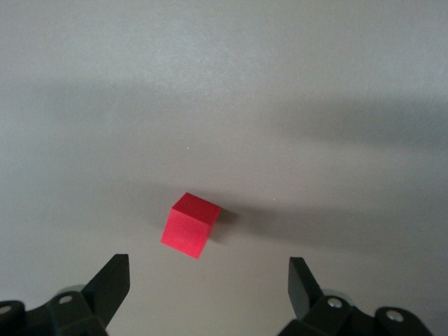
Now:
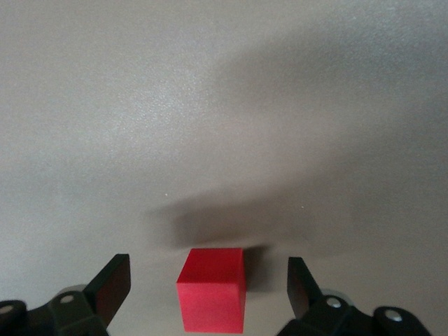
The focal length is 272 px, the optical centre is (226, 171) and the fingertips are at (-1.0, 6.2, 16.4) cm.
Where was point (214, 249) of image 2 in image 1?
[202, 200]
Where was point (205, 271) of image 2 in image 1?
[191, 209]
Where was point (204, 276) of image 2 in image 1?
[189, 213]
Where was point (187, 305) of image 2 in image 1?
[170, 225]
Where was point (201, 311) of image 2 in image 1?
[178, 233]
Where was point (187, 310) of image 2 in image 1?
[169, 228]
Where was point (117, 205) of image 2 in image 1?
[150, 139]
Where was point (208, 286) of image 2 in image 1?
[190, 219]
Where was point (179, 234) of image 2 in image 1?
[182, 178]
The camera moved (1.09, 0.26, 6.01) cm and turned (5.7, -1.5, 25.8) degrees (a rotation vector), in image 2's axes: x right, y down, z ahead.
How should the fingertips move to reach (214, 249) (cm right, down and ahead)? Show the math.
Same point in image 1: (202, 200)
Lens distortion: small
With the camera's turn undone = (202, 200) rotated by (-5.7, 1.5, -25.8) degrees = (230, 233)
Shift in x = 230 - 214 = 16 px
Pixels from centre = 230 - 226 = 4 px
Depth = (focal length * move right - pixels from centre * move ahead) / shift = (272 * 1.09 - 4 * 6.01) / 16 = (296.48 - 24.04) / 16 = 272.44 / 16 = 17.0 cm
Right of the camera = (x - centre x) * depth / focal length = (214 - 226) * 17.0 / 272 = -0.8 cm
Down from the camera = (y - centre y) * depth / focal length = (249 - 171) * 17.0 / 272 = 4.9 cm
From the fingertips = (right, down, depth) - fingertips = (-0.8, 4.9, 17.0) - (-1.0, 6.2, 16.4) = (0.2, -1.3, 0.6) cm
Between the fingers? maybe
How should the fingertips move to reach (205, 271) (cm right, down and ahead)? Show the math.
Same point in image 1: (191, 209)
Lens distortion: small
With the camera's turn undone = (191, 209) rotated by (-5.7, 1.5, -25.8) degrees = (224, 246)
Shift in y = 246 - 271 = -25 px
Pixels from centre = 246 - 171 = 75 px
Depth = (focal length * move down - pixels from centre * move ahead) / shift = (272 * 0.26 - 75 * 6.01) / (-25) = (70.72 - 450.75) / (-25) = -380.03 / (-25) = 15.2 cm
Right of the camera = (x - centre x) * depth / focal length = (205 - 226) * 15.2 / 272 = -1.2 cm
Down from the camera = (y - centre y) * depth / focal length = (271 - 171) * 15.2 / 272 = 5.6 cm
From the fingertips = (right, down, depth) - fingertips = (-1.2, 5.6, 15.2) - (-1.0, 6.2, 16.4) = (-0.2, -0.6, -1.2) cm
Between the fingers? yes
